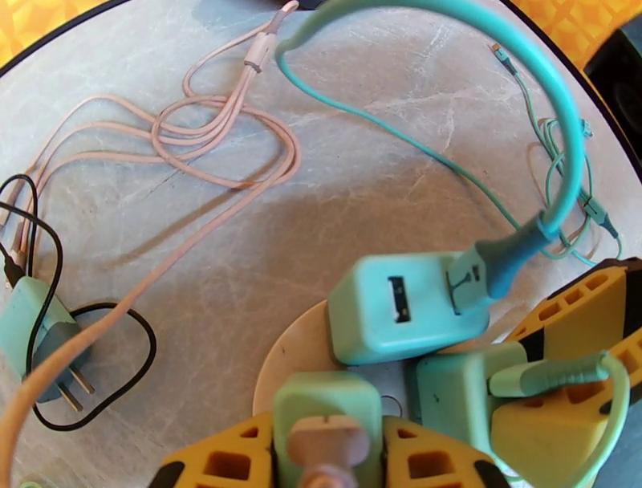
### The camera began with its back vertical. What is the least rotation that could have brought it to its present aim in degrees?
69

